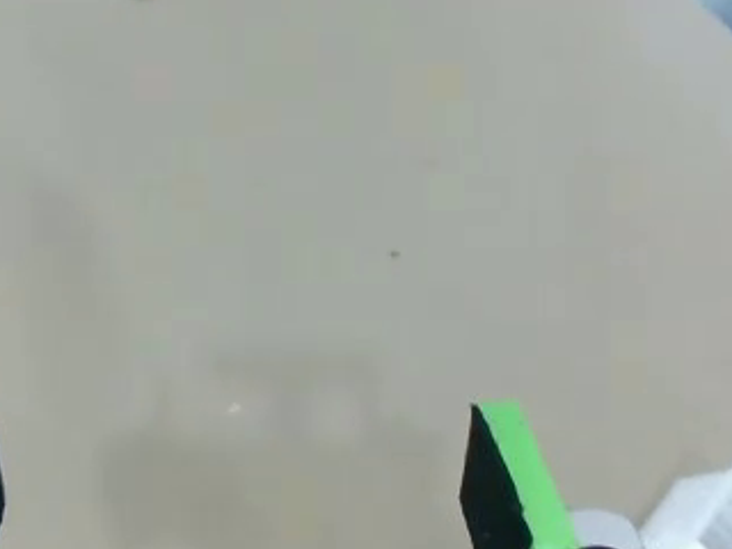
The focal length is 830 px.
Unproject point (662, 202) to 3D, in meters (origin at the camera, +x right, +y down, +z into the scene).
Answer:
(0.170, -0.038, 0.455)

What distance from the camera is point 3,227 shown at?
411mm

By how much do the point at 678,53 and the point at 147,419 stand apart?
1.217 feet

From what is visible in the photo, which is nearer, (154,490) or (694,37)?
(154,490)

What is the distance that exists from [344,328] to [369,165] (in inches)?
3.44

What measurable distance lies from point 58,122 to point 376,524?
27.1 centimetres

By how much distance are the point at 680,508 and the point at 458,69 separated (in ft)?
0.863

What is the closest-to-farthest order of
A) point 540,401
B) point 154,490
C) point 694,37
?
point 154,490 < point 540,401 < point 694,37

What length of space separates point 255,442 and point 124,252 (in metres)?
0.118

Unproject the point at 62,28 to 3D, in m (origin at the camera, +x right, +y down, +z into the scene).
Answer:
(-0.170, -0.139, 0.435)

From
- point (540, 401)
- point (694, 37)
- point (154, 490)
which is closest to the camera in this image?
point (154, 490)

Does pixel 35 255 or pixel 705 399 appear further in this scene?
pixel 705 399

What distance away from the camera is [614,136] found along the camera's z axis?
45.9cm

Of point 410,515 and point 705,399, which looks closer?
point 410,515

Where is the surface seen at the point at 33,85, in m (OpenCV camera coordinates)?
(-0.183, -0.104, 0.427)

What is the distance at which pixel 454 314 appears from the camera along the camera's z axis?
0.431 meters

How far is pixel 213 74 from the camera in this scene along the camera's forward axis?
1.440 ft

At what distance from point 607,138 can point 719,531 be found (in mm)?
228

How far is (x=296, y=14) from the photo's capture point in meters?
0.451

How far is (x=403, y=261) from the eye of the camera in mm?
432

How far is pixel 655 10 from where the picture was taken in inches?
18.84

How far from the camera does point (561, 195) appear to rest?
0.449m

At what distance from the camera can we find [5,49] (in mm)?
429
